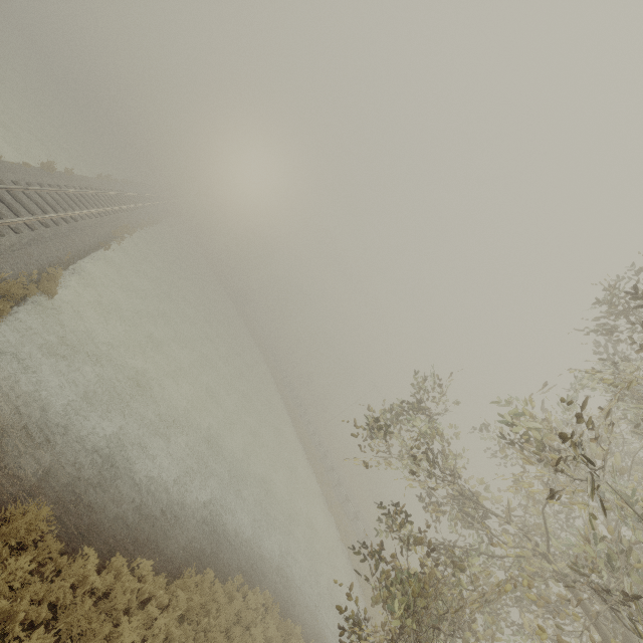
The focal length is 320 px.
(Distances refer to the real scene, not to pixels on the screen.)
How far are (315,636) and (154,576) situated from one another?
30.6 feet

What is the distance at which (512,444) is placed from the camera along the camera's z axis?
19.5 ft

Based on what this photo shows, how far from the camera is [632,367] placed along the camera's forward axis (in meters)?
4.53

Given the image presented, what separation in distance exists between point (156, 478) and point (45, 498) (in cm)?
432

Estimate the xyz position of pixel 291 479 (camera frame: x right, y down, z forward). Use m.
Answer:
(-2.39, 12.76, 25.92)

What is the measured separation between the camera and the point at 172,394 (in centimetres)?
1788

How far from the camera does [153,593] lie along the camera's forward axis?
8352mm

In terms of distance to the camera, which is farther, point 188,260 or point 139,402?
point 188,260

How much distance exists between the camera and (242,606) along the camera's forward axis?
35.5 ft

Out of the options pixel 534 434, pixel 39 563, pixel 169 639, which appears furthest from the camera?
pixel 169 639

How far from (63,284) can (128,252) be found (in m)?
15.2

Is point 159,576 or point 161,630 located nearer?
point 161,630

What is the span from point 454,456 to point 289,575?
13021 mm

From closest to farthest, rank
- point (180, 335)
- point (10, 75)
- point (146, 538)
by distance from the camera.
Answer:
point (146, 538) < point (180, 335) < point (10, 75)

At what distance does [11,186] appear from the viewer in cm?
1461

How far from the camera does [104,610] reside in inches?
287

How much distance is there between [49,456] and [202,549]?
6.07m

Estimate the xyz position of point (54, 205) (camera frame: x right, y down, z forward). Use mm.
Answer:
(-14973, -6514, 18047)

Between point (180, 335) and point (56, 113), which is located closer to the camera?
point (180, 335)
